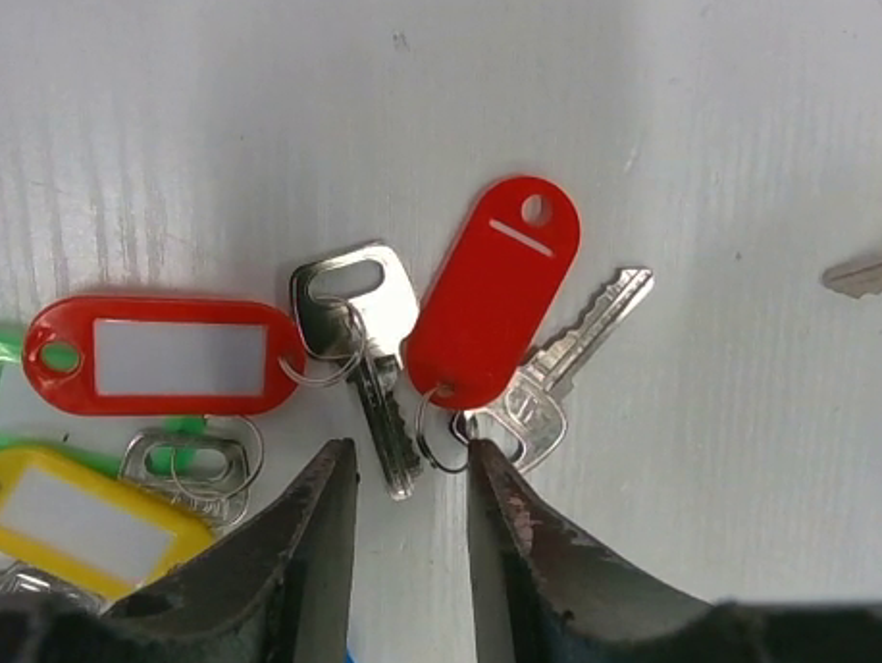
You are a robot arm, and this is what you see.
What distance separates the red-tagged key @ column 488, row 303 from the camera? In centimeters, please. Around 14.8 centimeters.
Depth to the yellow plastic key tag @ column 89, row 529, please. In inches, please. Around 5.5 inches.
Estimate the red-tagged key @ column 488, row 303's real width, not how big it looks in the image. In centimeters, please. Around 2.2 centimeters.
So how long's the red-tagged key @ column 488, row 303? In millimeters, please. Around 49 millimeters.
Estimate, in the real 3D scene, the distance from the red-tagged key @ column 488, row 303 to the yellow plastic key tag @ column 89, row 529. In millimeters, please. Around 87 millimeters.
